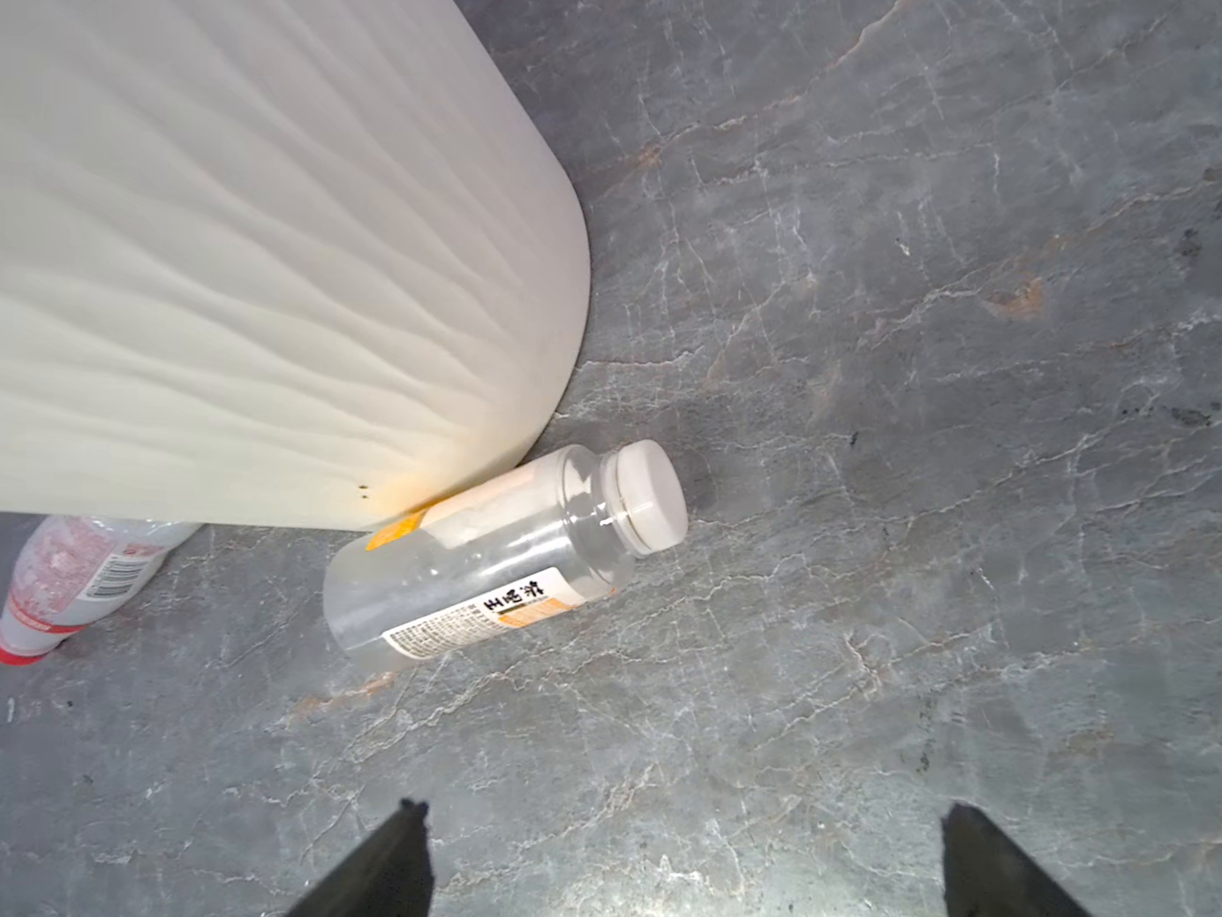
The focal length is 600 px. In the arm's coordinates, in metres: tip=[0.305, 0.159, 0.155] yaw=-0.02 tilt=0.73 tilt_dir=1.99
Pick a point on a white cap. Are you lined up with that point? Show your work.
White cap: pixel (649, 504)
Where the gripper would land if it went straight down: (813, 710)
Offset right in the picture ≈ -0.048 m
Offset up in the picture ≈ 0.070 m
Picture right, in the arm's axes = (cos(yaw), sin(yaw)) = (cos(-0.02), sin(-0.02)) = (1.000, -0.020)
Picture up, in the arm's axes = (-sin(yaw), cos(yaw)) = (0.020, 1.000)
Move = offset right * picture right + offset up * picture up = -0.048 * (1.000, -0.020) + 0.070 * (0.020, 1.000) = (-0.047, 0.071) m
New position = tip + move = (0.305, 0.159) + (-0.047, 0.071) = (0.258, 0.230) m
Distance to move = sqrt((-0.047)^2 + 0.071^2) = 0.085 m
Lined up (within 0.02 m)? 0.085 >= 0.02, so no
